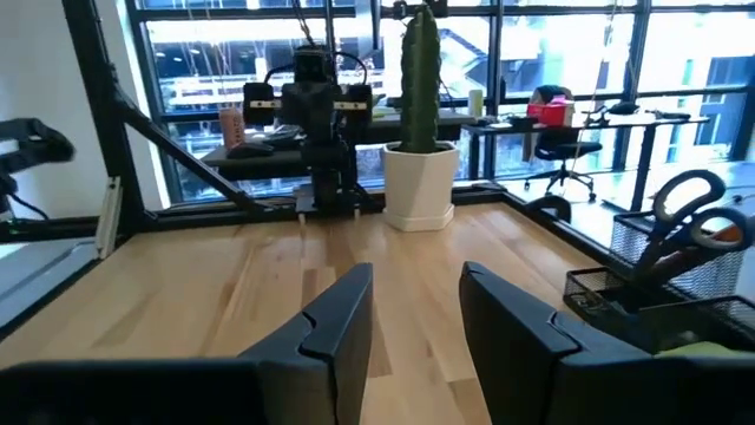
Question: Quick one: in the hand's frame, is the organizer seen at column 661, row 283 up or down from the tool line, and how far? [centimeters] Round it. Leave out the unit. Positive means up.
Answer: -15

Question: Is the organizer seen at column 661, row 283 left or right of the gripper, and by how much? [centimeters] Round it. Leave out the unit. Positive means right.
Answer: +27

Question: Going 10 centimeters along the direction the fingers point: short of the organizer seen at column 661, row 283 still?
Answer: yes

